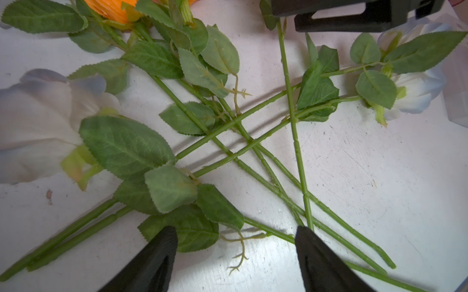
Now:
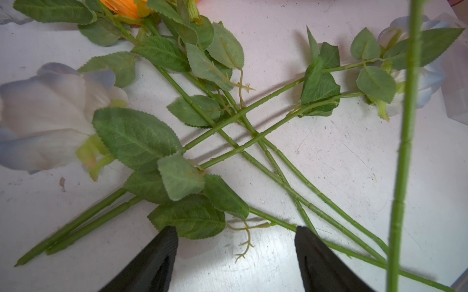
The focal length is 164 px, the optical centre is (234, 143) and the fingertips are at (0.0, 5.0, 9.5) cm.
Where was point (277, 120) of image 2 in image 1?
[272, 125]
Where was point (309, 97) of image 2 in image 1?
[306, 102]
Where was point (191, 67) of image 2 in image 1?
[184, 72]
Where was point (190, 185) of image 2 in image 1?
[181, 196]
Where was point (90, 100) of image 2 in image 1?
[78, 108]
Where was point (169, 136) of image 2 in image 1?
[160, 145]
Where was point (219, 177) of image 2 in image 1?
[214, 186]
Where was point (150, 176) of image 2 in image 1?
[141, 186]
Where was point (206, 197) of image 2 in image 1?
[199, 208]
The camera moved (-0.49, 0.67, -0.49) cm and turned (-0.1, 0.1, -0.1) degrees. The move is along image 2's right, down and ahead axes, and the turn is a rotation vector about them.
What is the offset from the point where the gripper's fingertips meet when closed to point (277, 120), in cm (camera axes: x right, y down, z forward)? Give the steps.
In image 1: (272, 125)
Lens distortion: small
Corrected for the turn = (272, 125) rotated by (0.1, -0.1, 0.1) degrees = (272, 125)
Parallax in x = 272 - 277 = -5 px, too small to triangulate
Depth by eye ≈ 19.0 cm
Right of the camera = (x - centre x) × depth / focal length = (277 - 234) × 19.0 / 164 = 5.0 cm
Down from the camera = (y - centre y) × depth / focal length = (120 - 143) × 19.0 / 164 = -2.7 cm
From the fingertips = (right, down, depth) - fingertips = (5.0, -2.7, 19.0) - (0.0, 5.0, 9.5) = (5.0, -7.7, 9.5) cm
Would closing now pinch that exact spot? no
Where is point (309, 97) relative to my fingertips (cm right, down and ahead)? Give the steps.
In image 1: (306, 102)
Lens distortion: small
Corrected for the turn = (306, 102) rotated by (0.1, -0.1, 0.1) degrees = (306, 102)
Parallax in y = 102 - 97 = 5 px, too small to triangulate
Depth by eye ≈ 19.3 cm
Right of the camera ≈ 8.9 cm
Down from the camera ≈ -5.1 cm
From the fingertips = (right, down, depth) - fingertips = (8.9, -5.1, 19.3) - (0.0, 5.0, 9.5) = (8.9, -10.1, 9.8) cm
Would closing now pinch that exact spot? no
